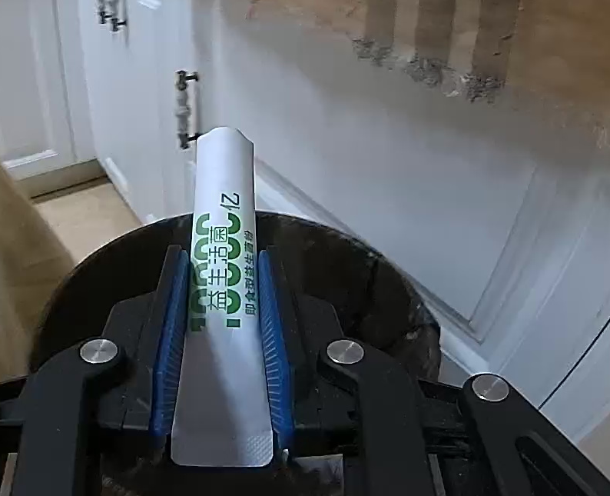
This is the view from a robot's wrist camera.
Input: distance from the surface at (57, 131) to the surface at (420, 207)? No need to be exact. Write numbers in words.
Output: One thousand ninety-eight millimetres
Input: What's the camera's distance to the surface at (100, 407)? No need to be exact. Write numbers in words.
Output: Seventy-one millimetres
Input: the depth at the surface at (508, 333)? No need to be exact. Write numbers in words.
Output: Three hundred sixty-six millimetres
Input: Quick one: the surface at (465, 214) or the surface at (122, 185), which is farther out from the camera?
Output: The surface at (122, 185)
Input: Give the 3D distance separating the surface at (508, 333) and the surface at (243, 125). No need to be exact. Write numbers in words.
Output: Three hundred eighty-four millimetres
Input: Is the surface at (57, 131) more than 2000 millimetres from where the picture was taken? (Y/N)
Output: N
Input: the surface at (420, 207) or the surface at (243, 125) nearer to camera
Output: The surface at (420, 207)
